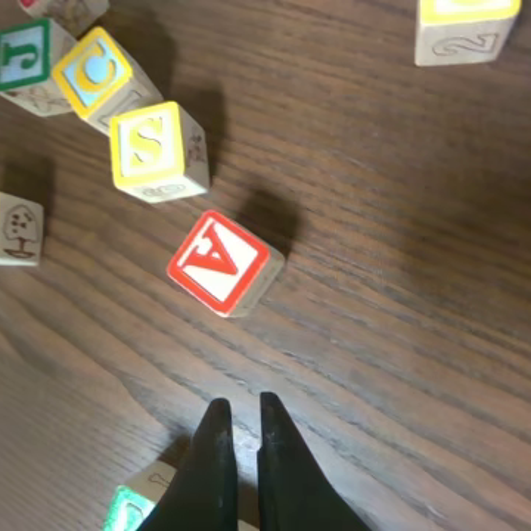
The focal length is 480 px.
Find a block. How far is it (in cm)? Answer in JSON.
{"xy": [224, 266], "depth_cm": 17.0}
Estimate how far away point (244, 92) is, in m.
0.206
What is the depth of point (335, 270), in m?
0.188
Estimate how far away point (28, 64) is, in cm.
20.6
